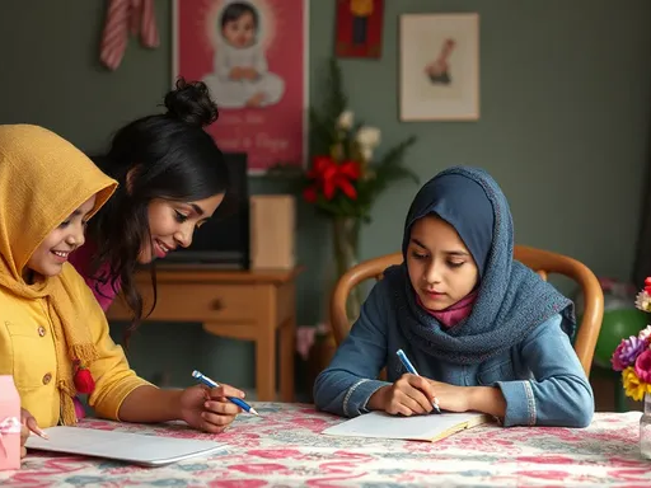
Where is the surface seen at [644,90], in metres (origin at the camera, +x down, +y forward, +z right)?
(-0.60, 4.24, 1.24)

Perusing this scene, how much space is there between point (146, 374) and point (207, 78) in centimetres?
126

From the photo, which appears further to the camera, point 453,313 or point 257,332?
point 257,332

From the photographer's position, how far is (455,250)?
1.89 meters

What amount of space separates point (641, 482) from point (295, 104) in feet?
10.5

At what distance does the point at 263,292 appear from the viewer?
12.6 feet

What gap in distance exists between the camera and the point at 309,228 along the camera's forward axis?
174 inches

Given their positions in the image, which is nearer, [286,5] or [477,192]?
[477,192]

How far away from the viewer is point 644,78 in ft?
13.9

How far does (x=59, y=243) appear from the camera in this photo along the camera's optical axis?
5.52ft

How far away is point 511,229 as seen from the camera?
1960 millimetres

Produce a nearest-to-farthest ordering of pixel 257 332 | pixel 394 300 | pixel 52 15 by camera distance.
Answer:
pixel 394 300 < pixel 257 332 < pixel 52 15

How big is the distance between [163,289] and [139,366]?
802 millimetres

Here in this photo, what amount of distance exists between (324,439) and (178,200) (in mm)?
808

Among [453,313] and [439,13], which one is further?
[439,13]

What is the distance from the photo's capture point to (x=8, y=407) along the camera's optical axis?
1350 mm

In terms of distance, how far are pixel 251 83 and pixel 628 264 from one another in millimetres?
1673

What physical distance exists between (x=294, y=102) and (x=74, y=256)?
210cm

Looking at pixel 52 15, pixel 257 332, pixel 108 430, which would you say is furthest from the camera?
pixel 52 15

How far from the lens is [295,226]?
4413 mm

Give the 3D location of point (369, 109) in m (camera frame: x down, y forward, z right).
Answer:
(-0.54, 4.35, 0.18)

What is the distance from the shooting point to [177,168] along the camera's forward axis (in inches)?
87.4

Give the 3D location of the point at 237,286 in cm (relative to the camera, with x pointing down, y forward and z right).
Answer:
(15, 386, -32)
